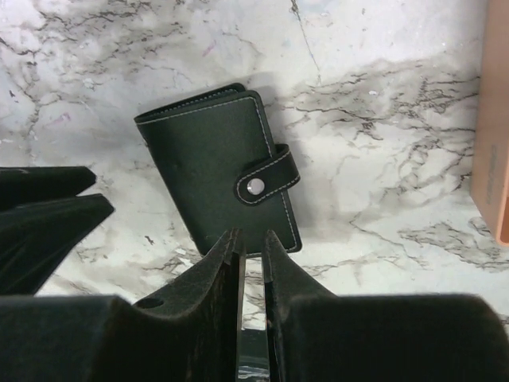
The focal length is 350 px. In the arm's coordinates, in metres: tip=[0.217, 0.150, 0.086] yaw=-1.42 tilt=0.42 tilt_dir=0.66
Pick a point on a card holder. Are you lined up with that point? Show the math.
Card holder: pixel (228, 173)
Spot straight below the gripper: (276, 179)
Gap right in the image: about -0.030 m
Gap up in the image: about 0.000 m
Image right, in the arm's axes = (cos(yaw), sin(yaw)) = (cos(-1.42), sin(-1.42)) = (0.150, -0.989)
Image up, in the arm's axes = (-sin(yaw), cos(yaw)) = (0.989, 0.150)
Move = gap right * image right + gap up * image up = -0.030 * (0.150, -0.989) + 0.000 * (0.989, 0.150) = (-0.004, 0.030) m
New position = tip + move = (0.217, 0.150) + (-0.004, 0.030) = (0.213, 0.180) m
Distance to move = sqrt((-0.004)^2 + 0.030^2) = 0.030 m
Lined up (within 0.02 m)? 0.030 >= 0.02, so no
